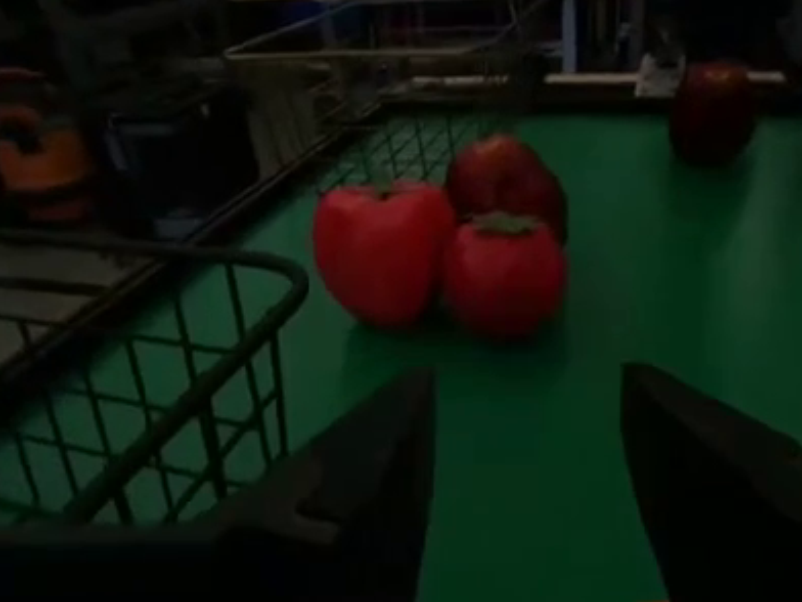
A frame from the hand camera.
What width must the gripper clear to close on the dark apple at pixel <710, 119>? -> about 7 cm
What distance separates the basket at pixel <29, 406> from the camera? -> about 35 cm
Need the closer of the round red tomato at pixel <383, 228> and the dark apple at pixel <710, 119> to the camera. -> the round red tomato
